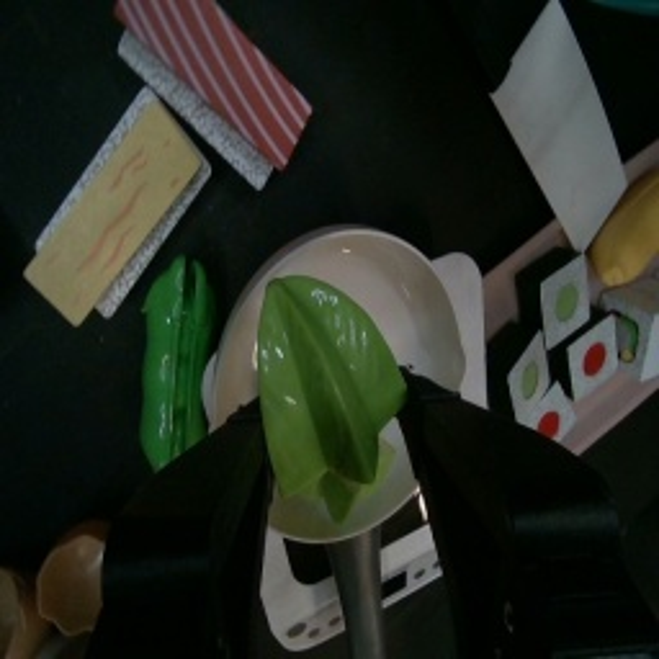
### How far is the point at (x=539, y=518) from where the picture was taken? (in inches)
That's 2.8 in.

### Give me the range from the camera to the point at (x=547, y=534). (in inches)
Close to 2.8 in.

